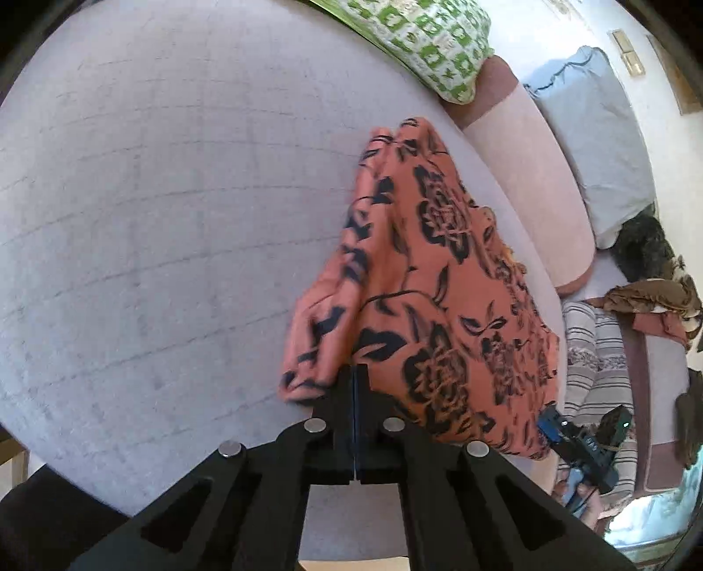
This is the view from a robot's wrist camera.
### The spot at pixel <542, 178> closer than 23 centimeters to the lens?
no

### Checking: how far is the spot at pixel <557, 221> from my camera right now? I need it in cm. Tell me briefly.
Around 60.6 centimeters.

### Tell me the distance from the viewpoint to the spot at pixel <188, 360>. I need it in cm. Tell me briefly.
Maybe 9.2 centimeters.

